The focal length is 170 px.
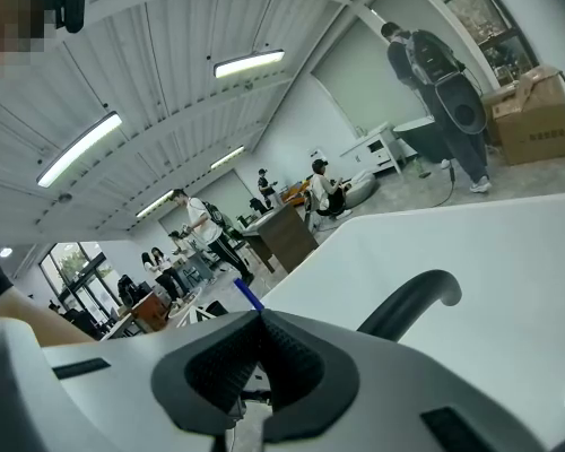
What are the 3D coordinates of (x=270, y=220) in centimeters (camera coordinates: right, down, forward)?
(-11.0, -4.8, 161.1)

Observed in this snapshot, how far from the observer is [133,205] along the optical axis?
3.31m

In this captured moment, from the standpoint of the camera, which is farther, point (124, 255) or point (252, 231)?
point (124, 255)

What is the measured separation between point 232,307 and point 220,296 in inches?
25.90

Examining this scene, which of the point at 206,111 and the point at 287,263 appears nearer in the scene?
the point at 287,263

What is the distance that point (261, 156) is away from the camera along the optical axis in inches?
218.04

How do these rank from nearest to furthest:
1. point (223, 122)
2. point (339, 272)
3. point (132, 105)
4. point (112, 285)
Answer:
point (339, 272) < point (132, 105) < point (223, 122) < point (112, 285)

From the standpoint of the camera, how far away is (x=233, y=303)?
2206 millimetres

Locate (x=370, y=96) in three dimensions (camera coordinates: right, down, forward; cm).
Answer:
(161.2, -229.8, 251.9)

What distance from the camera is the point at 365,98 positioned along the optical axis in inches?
102.38

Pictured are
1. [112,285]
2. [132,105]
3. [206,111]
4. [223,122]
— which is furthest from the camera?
[112,285]

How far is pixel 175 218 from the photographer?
419.4cm

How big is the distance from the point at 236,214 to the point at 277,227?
3.37 m

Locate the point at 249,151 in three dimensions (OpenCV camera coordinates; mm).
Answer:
(-1061, -2440, 5311)

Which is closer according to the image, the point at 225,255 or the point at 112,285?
the point at 225,255

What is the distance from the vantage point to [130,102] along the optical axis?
1.31 metres

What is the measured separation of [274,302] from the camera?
78.9cm

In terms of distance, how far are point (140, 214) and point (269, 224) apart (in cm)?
384.8

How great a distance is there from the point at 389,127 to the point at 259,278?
11.062ft

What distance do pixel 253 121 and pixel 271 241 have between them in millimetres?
4144

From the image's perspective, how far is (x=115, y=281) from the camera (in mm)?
4031

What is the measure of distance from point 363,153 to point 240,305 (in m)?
3.21

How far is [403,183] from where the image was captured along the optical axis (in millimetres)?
2189
